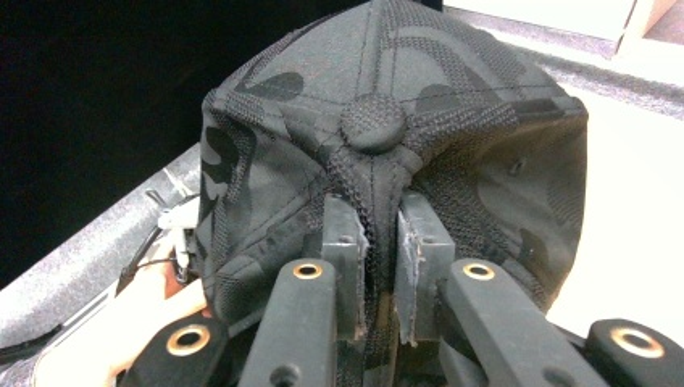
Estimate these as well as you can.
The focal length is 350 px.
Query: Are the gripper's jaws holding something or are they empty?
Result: The jaws are holding a pinched fold of the dark cap's fabric.
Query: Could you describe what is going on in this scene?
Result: A grey gripper is pinching the fabric of a dark, camouflage-patterned cap just below the button on its crown. Behind the cap there is a bright white surface on the right and a very dark area at the upper left. Some cables and a pale, skin-toned shape are visible at the lower left.
Query: How far do you reckon the spot at (275, 200) is from the top button at pixel (371, 123) (m)? Round it. Number only.
Result: 0.04
Query: Compute the depth of the top button at pixel (371, 123) in camera coordinates. Give it in m. Round it. Number only.
Result: 0.09
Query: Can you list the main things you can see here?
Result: Cap, gripper jaws, cables, white surface
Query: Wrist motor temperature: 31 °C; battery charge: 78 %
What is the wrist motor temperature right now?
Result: The wrist motor temperature is 31 °C.
Query: From this vantage point, how far off is the spot at (50, 84) (m)? Round it. Number only.
Result: 0.98
